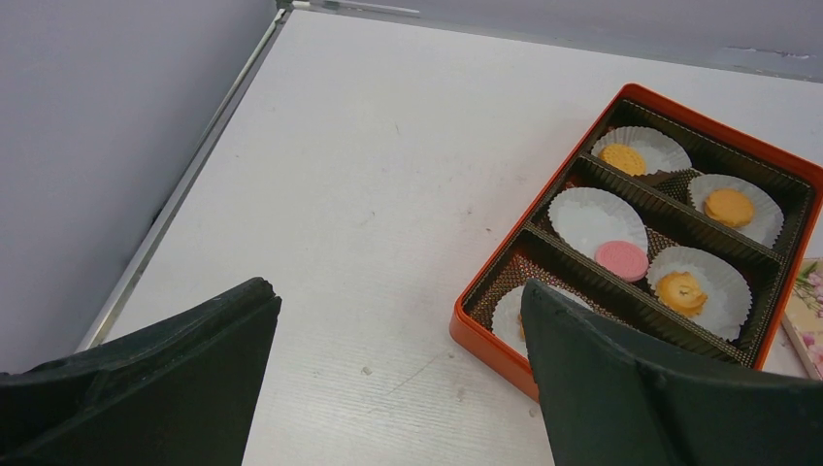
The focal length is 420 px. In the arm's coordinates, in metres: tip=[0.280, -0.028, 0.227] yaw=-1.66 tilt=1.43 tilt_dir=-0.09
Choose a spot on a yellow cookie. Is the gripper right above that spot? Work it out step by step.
Yellow cookie: at (618, 154)
Going straight down, the gripper lands at: (397, 400)
Error right in the picture ≈ 0.226 m
Error up in the picture ≈ 0.244 m
Picture right, in the arm's axes = (cos(yaw), sin(yaw)) = (cos(-1.66), sin(-1.66)) = (-0.089, -0.996)
Picture up, in the arm's axes = (-sin(yaw), cos(yaw)) = (0.996, -0.089)
Move = error right * picture right + error up * picture up = 0.226 * (-0.089, -0.996) + 0.244 * (0.996, -0.089) = (0.223, -0.247) m
Target = tip + move = (0.280, -0.028) + (0.223, -0.247) = (0.503, -0.275) m
Length of the move = sqrt(0.223^2 + (-0.247)^2) = 0.333 m
Lined up (within 0.02 m)? 0.333 >= 0.02, so no
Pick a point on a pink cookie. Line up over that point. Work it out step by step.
Pink cookie: at (618, 254)
Going straight down, the gripper lands at: (397, 400)
Error right in the picture ≈ 0.199 m
Error up in the picture ≈ 0.125 m
Picture right, in the arm's axes = (cos(yaw), sin(yaw)) = (cos(-1.66), sin(-1.66)) = (-0.089, -0.996)
Picture up, in the arm's axes = (-sin(yaw), cos(yaw)) = (0.996, -0.089)
Move = error right * picture right + error up * picture up = 0.199 * (-0.089, -0.996) + 0.125 * (0.996, -0.089) = (0.107, -0.209) m
Target = tip + move = (0.280, -0.028) + (0.107, -0.209) = (0.387, -0.237) m
Length of the move = sqrt(0.107^2 + (-0.209)^2) = 0.235 m
Lined up before moving (within 0.02 m)? 0.235 >= 0.02, so no
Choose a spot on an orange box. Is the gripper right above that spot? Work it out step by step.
Orange box: at (727, 152)
Going straight down, the gripper lands at: (397, 400)
Error right in the picture ≈ 0.322 m
Error up in the picture ≈ 0.229 m
Picture right, in the arm's axes = (cos(yaw), sin(yaw)) = (cos(-1.66), sin(-1.66)) = (-0.089, -0.996)
Picture up, in the arm's axes = (-sin(yaw), cos(yaw)) = (0.996, -0.089)
Move = error right * picture right + error up * picture up = 0.322 * (-0.089, -0.996) + 0.229 * (0.996, -0.089) = (0.199, -0.341) m
Target = tip + move = (0.280, -0.028) + (0.199, -0.341) = (0.479, -0.369) m
Length of the move = sqrt(0.199^2 + (-0.341)^2) = 0.395 m
Lined up (within 0.02 m)? 0.395 >= 0.02, so no
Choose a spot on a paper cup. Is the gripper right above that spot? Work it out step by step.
Paper cup: at (727, 306)
Going straight down, the gripper lands at: (397, 400)
Error right in the picture ≈ 0.285 m
Error up in the picture ≈ 0.078 m
Picture right, in the arm's axes = (cos(yaw), sin(yaw)) = (cos(-1.66), sin(-1.66)) = (-0.089, -0.996)
Picture up, in the arm's axes = (-sin(yaw), cos(yaw)) = (0.996, -0.089)
Move = error right * picture right + error up * picture up = 0.285 * (-0.089, -0.996) + 0.078 * (0.996, -0.089) = (0.052, -0.291) m
Target = tip + move = (0.280, -0.028) + (0.052, -0.291) = (0.332, -0.319) m
Length of the move = sqrt(0.052^2 + (-0.291)^2) = 0.296 m
Lined up (within 0.02 m)? 0.296 >= 0.02, so no
